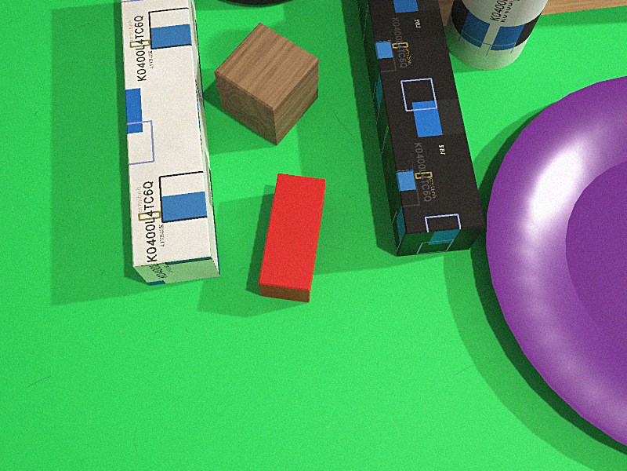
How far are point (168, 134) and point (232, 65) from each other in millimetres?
55

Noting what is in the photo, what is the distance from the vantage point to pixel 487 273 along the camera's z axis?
0.366m

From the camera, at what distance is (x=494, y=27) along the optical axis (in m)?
0.374

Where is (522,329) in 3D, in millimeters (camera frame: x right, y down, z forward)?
(112, 50, 337)

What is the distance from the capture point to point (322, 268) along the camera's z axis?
36.6cm

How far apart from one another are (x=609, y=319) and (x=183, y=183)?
0.248 metres

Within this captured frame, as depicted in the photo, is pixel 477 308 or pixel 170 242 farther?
pixel 477 308

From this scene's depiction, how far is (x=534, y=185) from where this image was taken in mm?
371

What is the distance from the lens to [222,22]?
42.5cm

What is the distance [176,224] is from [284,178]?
0.215 ft

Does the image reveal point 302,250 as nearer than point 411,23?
Yes

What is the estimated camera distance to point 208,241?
0.331m

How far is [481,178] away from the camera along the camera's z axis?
38.6cm

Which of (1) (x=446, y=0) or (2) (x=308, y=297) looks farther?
(1) (x=446, y=0)

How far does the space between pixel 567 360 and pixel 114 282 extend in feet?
0.835

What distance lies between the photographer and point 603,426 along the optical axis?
32.0 centimetres

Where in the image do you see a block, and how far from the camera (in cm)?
[268, 83], 35.8 cm

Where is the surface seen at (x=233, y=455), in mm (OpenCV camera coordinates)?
(-42, 115, 331)
